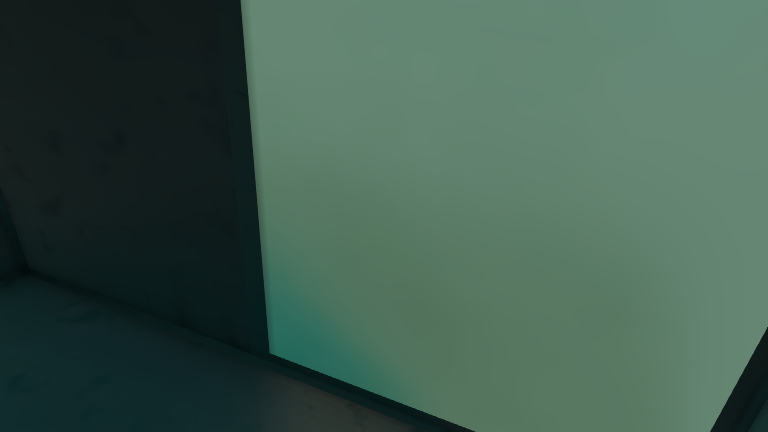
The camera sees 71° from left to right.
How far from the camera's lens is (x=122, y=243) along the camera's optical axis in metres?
0.494

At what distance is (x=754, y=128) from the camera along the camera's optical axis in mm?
250

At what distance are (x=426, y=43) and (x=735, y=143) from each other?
16.1 centimetres

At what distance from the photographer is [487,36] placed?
28.0 cm

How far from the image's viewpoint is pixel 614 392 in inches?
13.78

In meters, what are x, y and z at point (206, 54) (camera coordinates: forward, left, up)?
(0.358, 0.119, 0.108)

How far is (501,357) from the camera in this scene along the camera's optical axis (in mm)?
375

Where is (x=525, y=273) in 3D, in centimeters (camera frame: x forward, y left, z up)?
(33.6, -8.9, -3.6)

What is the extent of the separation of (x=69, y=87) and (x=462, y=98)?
0.322 meters

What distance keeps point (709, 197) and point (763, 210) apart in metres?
0.024

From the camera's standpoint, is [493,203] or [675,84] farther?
[493,203]

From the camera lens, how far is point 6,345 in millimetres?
493

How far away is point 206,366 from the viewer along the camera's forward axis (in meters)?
0.483

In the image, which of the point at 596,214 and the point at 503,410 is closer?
the point at 596,214

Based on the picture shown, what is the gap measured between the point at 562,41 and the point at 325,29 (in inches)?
5.29

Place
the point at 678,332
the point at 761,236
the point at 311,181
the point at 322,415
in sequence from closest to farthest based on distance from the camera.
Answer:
1. the point at 761,236
2. the point at 678,332
3. the point at 311,181
4. the point at 322,415

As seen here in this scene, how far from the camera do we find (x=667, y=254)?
0.294 metres

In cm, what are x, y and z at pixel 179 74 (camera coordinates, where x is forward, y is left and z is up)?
(37.5, 14.3, 9.9)

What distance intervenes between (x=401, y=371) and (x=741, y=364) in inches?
8.91

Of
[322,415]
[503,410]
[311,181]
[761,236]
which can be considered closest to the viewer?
[761,236]

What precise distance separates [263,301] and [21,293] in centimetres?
29.4

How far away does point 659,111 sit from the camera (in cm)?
26.3
